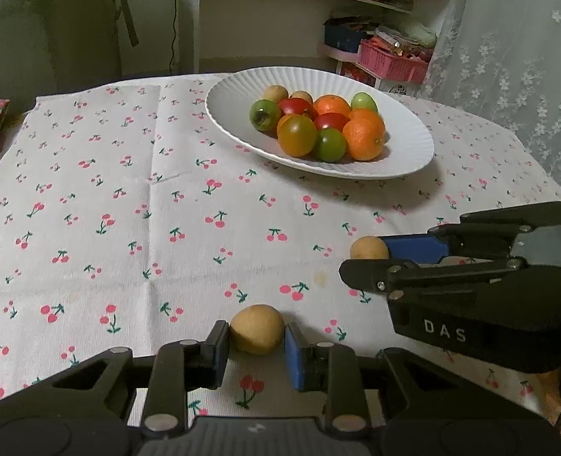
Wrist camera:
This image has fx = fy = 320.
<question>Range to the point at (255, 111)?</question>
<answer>25.5 cm</answer>
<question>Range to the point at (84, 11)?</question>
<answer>39.1 cm</answer>
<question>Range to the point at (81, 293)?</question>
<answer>16.4 cm</answer>
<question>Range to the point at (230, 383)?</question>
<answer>14.4 cm</answer>
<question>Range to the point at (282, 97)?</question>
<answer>29.3 cm</answer>
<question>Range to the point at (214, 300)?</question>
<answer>17.6 cm</answer>
